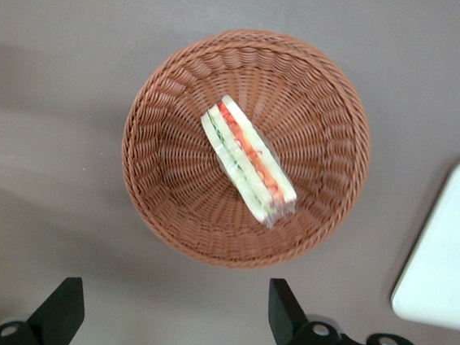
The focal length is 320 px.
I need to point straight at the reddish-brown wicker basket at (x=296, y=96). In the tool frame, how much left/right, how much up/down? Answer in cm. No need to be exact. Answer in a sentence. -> The sideways and vertical offset from the gripper's axis to the reddish-brown wicker basket at (x=296, y=96) is 13 centimetres to the right and 12 centimetres up.
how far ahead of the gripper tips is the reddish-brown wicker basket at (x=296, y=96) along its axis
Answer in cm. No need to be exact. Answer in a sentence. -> Moving straight along its axis, the tool tip reaches the level of the reddish-brown wicker basket at (x=296, y=96) after 25 centimetres.
